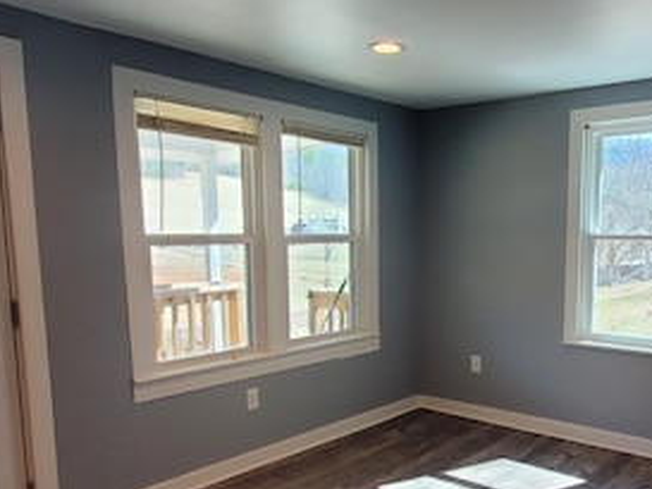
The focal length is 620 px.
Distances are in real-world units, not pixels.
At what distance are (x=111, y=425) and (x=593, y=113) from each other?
3.17 meters

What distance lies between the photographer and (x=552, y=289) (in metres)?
3.92

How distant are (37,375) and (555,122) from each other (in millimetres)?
3166

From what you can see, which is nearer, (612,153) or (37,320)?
(37,320)

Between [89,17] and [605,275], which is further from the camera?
[605,275]

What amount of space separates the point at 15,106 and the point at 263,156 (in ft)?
4.05

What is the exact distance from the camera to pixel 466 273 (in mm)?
4418

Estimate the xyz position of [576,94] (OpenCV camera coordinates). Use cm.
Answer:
(158, -92, 378)

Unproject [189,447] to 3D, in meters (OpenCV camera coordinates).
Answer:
(-0.69, 1.11, 3.42)

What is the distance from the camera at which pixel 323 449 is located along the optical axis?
3938mm

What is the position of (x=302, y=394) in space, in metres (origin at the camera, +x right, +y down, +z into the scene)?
(-0.12, 0.97, 3.96)

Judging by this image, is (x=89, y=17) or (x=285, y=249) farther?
(x=285, y=249)

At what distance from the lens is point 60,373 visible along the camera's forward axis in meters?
3.01

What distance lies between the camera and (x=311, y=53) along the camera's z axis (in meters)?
3.34

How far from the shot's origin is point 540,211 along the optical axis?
13.0 ft

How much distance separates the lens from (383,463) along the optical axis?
3.62 meters

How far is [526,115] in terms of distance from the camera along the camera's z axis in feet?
13.3

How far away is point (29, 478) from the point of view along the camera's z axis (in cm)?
294

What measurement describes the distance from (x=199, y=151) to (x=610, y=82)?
236 centimetres

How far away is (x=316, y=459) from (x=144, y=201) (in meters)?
1.77

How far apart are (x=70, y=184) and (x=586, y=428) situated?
3206 mm
